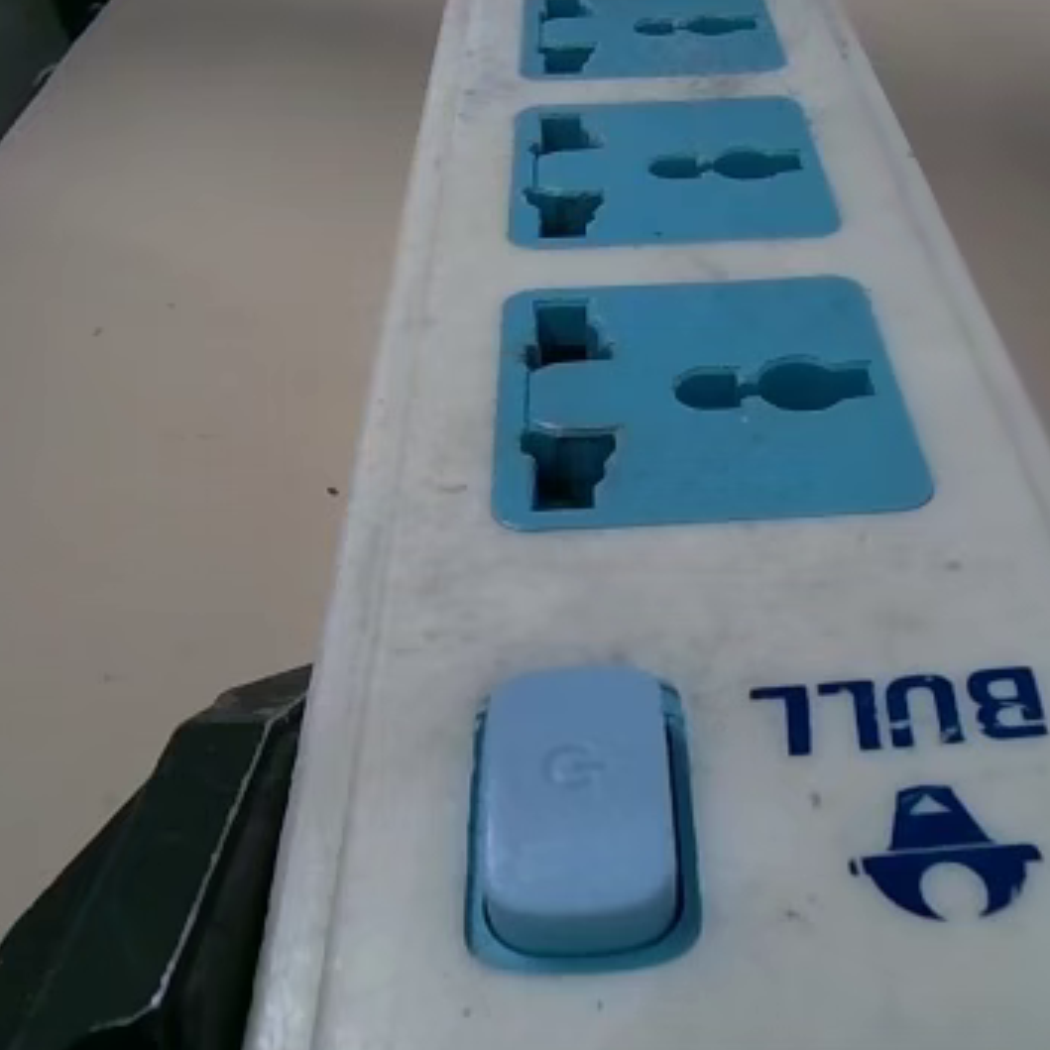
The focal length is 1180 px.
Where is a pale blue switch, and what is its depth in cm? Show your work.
Pixel: (578, 843)
Endpoints: (561, 669), (585, 954)
Size in pixels = √((585 - 561)² + (954 - 669)²) = 286 px
Physical size ≈ 1.6 cm
Depth = focal length × physical size / size in pixels = 1180 × 1.6 / 286 = 6.6 cm
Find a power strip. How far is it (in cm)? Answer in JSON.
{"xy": [762, 843], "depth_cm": 6.5}
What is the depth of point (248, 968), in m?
0.07
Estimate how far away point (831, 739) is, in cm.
6.9
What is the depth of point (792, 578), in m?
0.08
